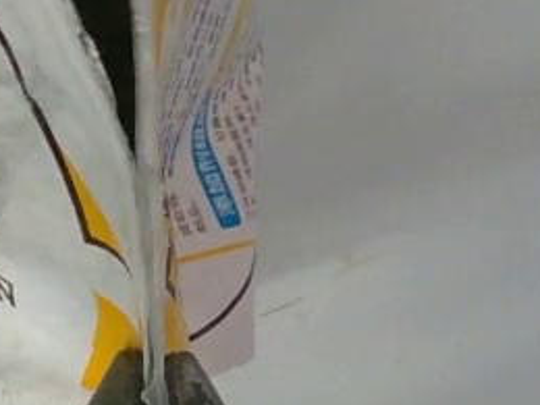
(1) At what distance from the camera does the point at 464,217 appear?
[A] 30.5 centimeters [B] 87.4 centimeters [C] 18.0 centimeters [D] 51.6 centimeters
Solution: D
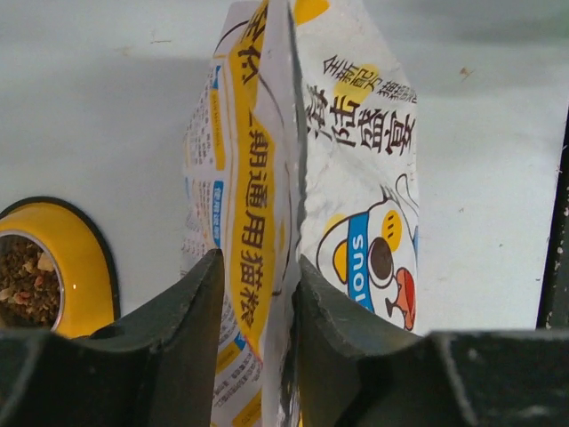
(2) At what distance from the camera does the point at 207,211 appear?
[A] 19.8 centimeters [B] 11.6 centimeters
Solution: A
